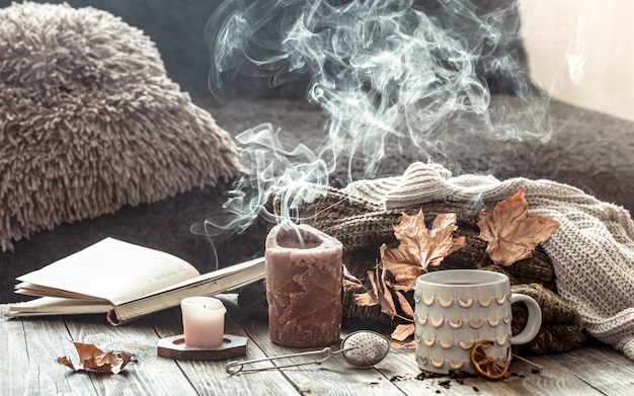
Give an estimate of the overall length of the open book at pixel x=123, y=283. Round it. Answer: 0.3 m
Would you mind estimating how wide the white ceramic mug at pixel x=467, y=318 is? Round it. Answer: 0.1 m
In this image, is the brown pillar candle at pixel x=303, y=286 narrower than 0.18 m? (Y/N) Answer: Y
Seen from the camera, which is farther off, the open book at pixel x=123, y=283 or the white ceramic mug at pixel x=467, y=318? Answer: the open book
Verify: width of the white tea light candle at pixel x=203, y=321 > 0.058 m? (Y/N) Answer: N
